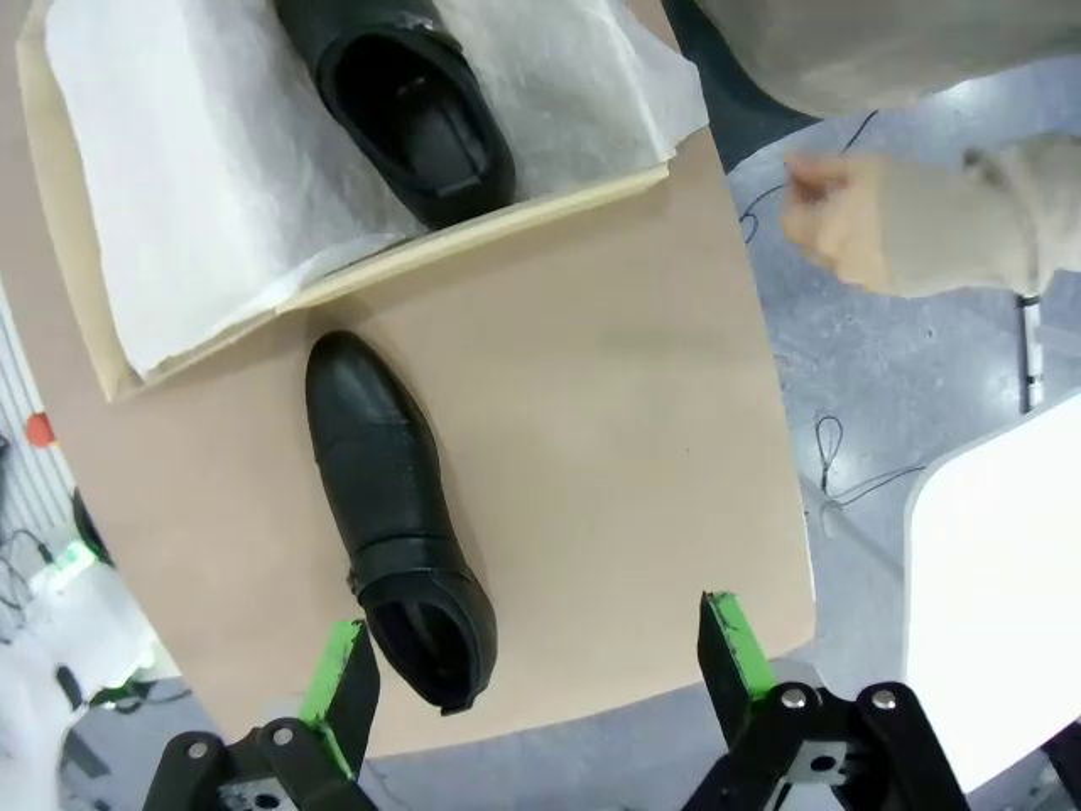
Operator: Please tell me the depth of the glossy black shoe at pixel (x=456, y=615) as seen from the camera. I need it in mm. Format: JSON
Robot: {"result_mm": 373}
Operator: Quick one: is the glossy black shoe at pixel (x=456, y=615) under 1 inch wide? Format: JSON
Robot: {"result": false}
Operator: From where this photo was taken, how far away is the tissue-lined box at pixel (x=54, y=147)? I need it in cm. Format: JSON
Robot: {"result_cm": 34.4}
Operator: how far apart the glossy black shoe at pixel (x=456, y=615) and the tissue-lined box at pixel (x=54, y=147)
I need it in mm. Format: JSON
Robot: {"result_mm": 478}
